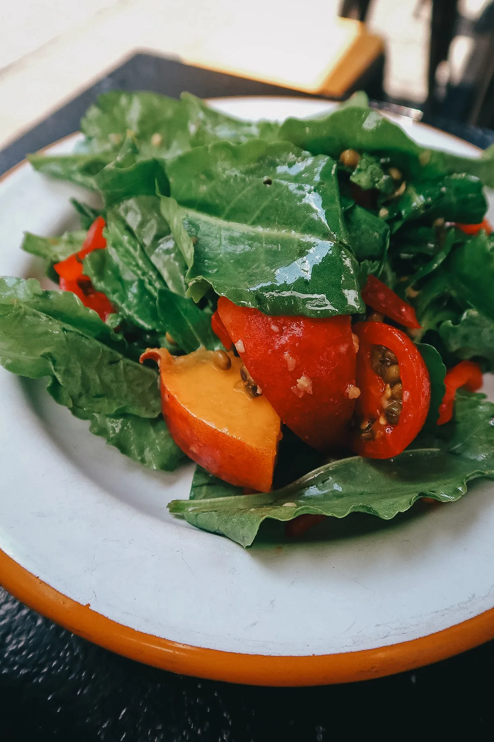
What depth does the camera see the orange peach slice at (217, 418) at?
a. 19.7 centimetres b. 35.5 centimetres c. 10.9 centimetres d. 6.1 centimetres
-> a.
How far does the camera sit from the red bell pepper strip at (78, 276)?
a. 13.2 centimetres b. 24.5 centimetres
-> b.
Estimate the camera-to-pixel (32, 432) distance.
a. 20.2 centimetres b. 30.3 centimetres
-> a.
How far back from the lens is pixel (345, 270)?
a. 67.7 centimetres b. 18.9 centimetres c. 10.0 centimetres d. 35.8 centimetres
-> b.
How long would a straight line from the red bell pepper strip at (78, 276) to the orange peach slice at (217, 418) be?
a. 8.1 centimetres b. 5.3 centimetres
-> a.
